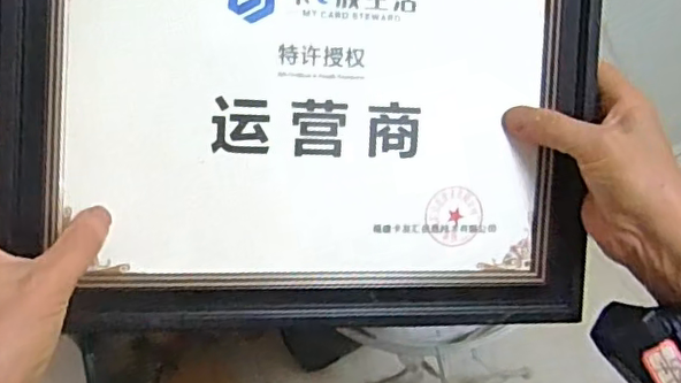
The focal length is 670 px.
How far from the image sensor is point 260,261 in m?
0.395

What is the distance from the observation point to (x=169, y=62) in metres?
0.367

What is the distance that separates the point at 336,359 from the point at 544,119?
1226mm

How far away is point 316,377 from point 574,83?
124.5 cm

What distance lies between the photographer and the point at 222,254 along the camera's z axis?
0.389 metres

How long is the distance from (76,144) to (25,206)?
1.63 inches

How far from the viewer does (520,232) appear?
43.5 centimetres

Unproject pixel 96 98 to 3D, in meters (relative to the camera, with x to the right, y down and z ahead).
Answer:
(-0.136, -0.052, 0.359)

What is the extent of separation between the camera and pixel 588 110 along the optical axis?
1.366 feet

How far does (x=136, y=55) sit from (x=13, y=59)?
0.064 metres

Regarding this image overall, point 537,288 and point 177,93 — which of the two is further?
point 537,288

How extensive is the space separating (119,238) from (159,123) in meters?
0.068

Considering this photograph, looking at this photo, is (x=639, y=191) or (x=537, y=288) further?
(x=537, y=288)

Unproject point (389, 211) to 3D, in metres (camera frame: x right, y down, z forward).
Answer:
(0.028, 0.010, 0.411)

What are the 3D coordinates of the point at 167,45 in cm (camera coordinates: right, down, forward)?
(-9.8, -8.3, 36.5)

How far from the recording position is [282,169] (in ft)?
1.279

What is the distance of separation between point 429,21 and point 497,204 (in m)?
0.122

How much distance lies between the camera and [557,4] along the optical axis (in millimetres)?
410

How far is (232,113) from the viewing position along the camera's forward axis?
14.92 inches

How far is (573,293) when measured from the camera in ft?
1.439
